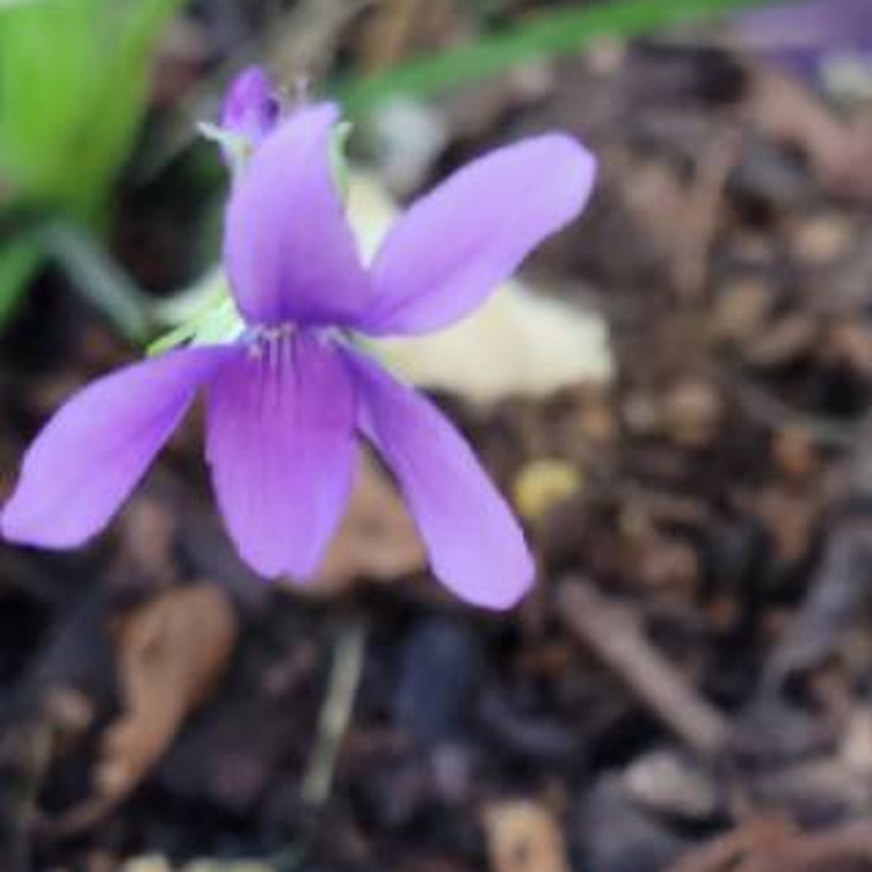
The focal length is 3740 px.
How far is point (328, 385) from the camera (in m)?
0.137
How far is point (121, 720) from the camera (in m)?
0.170
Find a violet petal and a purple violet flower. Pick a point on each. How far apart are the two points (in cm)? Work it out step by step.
Violet petal: at (445, 491), depth ≈ 13.4 cm
Purple violet flower: at (317, 361), depth ≈ 13.7 cm
Gap in the image plane ≈ 0.7 cm
Depth gap = 13.7 − 13.4 = 0.3 cm
Total distance = √(gap in the image plane² + depth gap²) = √(0.7² + 0.3²) = 0.8 cm
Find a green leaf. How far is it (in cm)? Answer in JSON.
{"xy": [58, 28], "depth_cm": 18.0}
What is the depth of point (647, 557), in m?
0.183
